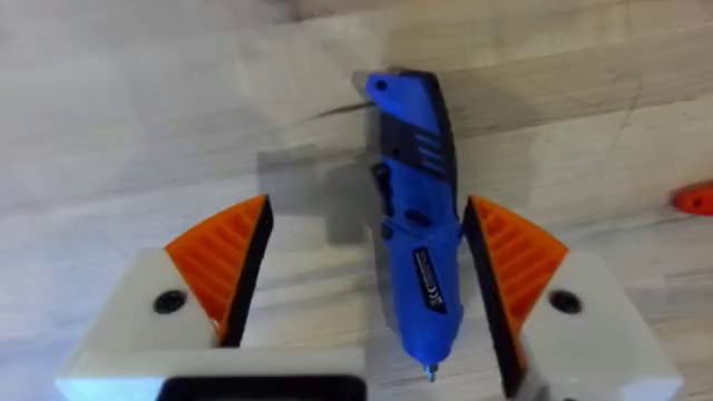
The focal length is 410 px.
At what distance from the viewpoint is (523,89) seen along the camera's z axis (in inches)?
11.07

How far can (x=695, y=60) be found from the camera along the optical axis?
28.6 centimetres

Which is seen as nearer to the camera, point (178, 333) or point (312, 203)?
point (178, 333)

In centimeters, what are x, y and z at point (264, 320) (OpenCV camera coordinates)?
(-7.4, 9.7, 31.3)

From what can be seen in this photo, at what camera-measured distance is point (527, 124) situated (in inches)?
11.34

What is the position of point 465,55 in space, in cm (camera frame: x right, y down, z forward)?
(6.9, -9.3, 27.2)

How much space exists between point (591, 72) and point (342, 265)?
0.731ft

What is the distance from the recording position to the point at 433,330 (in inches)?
10.89

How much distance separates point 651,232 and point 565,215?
0.075 meters

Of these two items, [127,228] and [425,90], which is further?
[127,228]

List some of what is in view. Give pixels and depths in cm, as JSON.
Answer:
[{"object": "blue screwdriver", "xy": [418, 223], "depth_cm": 25.7}]

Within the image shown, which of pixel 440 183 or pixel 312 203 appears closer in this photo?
pixel 440 183

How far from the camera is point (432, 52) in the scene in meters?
0.270

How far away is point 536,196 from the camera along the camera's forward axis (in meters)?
0.304

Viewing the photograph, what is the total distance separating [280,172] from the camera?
0.282m

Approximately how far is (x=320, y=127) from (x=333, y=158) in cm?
2.3

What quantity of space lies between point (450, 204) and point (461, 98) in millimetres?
75

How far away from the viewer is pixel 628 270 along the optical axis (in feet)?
1.078
